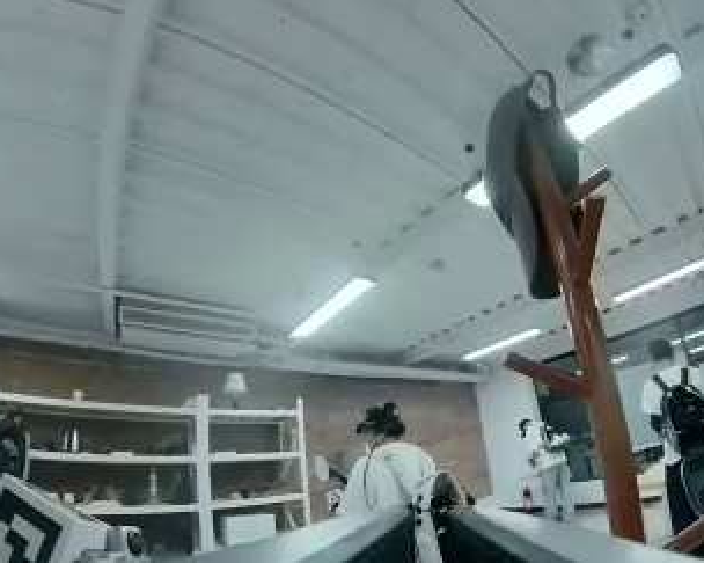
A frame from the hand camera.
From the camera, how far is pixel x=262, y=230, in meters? 2.62 m
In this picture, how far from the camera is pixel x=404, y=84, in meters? 1.63 m
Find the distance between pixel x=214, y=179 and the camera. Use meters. 2.16 m
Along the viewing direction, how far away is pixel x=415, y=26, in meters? 1.37 m
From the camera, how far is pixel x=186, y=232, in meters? 2.59 m
